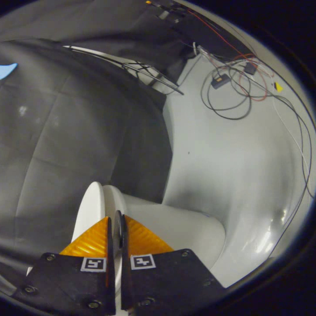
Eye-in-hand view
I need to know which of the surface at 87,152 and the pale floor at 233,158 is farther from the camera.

surface at 87,152

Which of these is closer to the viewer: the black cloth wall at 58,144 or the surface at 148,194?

black cloth wall at 58,144

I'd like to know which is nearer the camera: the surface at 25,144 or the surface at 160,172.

surface at 25,144

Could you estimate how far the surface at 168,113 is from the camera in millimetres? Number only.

1051

